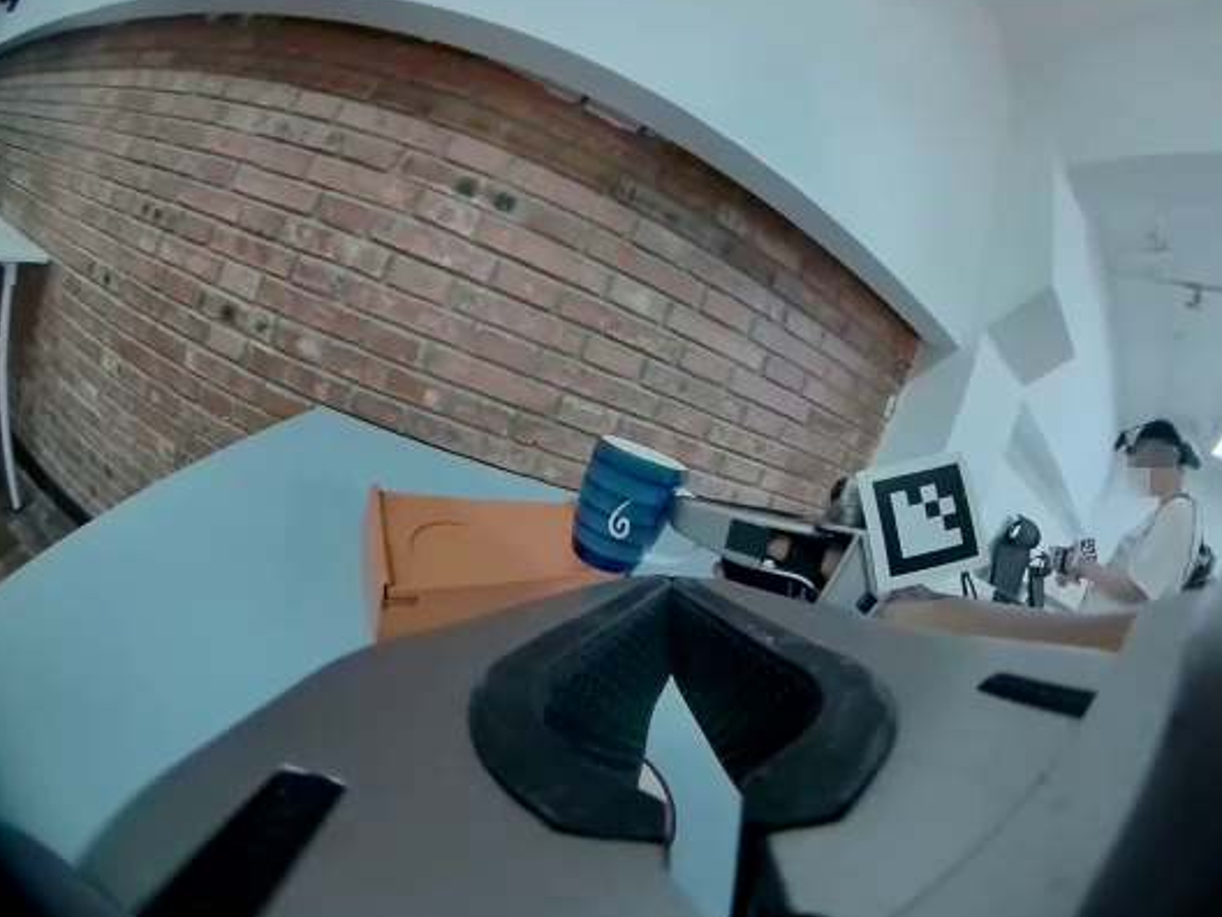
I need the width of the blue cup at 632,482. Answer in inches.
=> 2.5 inches.
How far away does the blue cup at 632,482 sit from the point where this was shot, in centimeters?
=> 23.5 centimeters.
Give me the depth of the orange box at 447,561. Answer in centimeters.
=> 23.7 centimeters.
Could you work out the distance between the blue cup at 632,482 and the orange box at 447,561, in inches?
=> 6.4 inches.
